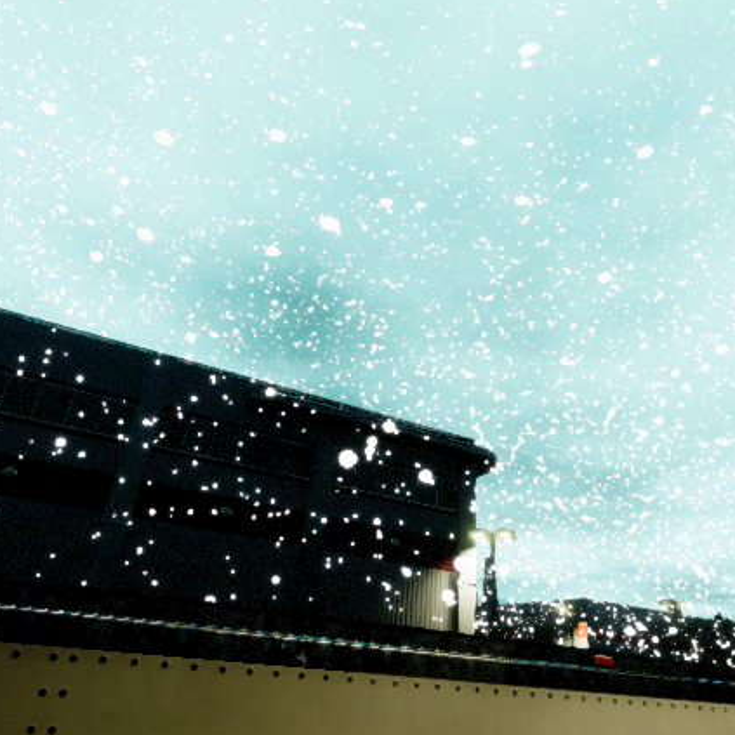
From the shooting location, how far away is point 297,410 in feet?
82.7

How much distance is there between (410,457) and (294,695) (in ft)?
85.7

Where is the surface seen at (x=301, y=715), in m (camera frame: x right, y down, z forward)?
(-0.29, 1.55, 2.43)

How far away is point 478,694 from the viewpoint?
2.81 m

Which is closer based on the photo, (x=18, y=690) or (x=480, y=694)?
(x=18, y=690)

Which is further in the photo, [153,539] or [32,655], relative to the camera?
[153,539]

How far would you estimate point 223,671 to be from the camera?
2.37 metres

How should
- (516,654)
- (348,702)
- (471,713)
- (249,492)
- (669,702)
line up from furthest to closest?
1. (249,492)
2. (669,702)
3. (516,654)
4. (471,713)
5. (348,702)

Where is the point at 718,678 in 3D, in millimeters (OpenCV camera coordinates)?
(2335, 2085, 3591)

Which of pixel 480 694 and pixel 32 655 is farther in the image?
pixel 480 694

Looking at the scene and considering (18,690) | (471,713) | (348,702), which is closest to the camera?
(18,690)

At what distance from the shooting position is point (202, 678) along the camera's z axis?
7.64 feet

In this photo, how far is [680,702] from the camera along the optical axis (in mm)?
3334

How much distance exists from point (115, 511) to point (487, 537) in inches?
677

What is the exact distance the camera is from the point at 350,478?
2645 centimetres

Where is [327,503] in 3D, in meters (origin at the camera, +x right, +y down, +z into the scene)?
(-1.78, 6.29, 25.11)

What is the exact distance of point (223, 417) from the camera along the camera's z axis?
24855 mm

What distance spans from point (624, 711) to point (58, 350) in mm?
24544

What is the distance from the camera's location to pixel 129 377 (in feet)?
78.1

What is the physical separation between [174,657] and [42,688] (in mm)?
474

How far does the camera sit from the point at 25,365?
22270 millimetres

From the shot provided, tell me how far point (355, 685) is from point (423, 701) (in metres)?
0.37

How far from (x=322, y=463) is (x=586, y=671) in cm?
2309
